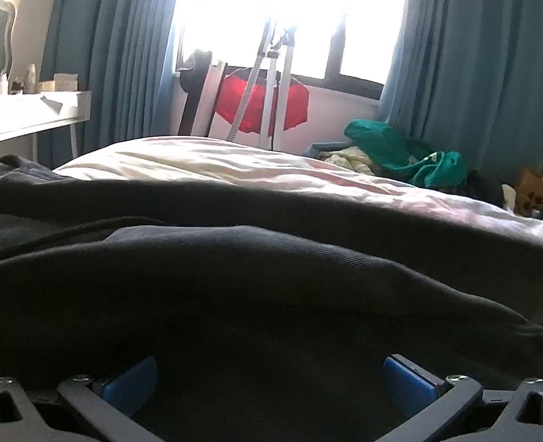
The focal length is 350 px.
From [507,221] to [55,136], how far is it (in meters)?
2.071

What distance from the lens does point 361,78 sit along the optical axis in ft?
6.015

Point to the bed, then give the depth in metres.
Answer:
[220,165], 0.517 metres

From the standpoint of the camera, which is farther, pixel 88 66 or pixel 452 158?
pixel 88 66

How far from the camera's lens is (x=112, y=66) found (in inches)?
65.65

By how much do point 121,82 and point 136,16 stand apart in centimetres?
38.1

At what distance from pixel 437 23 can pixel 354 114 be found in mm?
714

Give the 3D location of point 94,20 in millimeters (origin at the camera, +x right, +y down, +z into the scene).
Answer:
(-983, -1181, 1594)

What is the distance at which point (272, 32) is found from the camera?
3.954 ft

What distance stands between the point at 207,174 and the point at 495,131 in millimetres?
1822

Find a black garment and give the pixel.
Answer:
[249, 284]

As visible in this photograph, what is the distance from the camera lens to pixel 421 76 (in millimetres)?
1628

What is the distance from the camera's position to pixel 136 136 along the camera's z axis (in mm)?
1765

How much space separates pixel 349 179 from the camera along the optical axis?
0.587 metres

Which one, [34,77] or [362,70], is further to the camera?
[362,70]

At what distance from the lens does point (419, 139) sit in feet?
5.619

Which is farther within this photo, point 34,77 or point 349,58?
point 349,58

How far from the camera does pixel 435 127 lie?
1690mm

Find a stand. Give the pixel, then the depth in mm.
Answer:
(268, 99), 1322 mm

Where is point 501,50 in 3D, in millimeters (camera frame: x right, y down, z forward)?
(1253, -1011, 1501)
